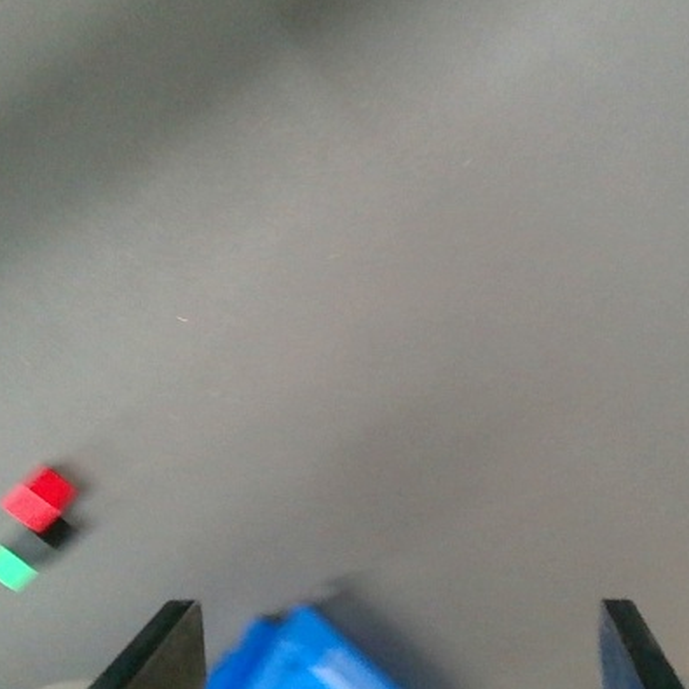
Please work out how wide the red cube is. Answer in inches.
Answer:
2.0 in
